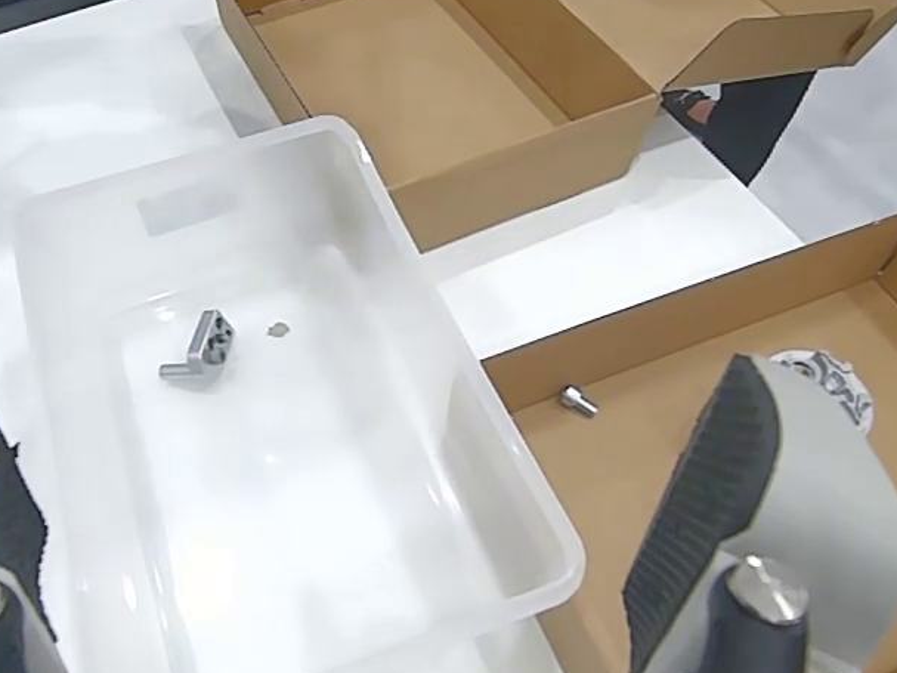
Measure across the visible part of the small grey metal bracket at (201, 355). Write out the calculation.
Actual span ≈ 4.7 cm
Edge pixels: (180, 384), (227, 321)
Span in pixels = sqrt((227 - 180)^2 + (384 - 321)^2) = 79 px
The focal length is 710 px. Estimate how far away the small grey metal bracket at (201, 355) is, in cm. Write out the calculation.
Depth = focal length * actual span / span in pixels = 710 * 4.7 / 79 = 42.2 cm
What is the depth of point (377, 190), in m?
0.382
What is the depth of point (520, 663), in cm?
35.1
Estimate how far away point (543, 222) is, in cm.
50.7
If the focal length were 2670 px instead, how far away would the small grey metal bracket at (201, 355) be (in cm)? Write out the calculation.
Depth = focal length * actual span / span in pixels = 2670 * 4.7 / 79 = 158.8 cm
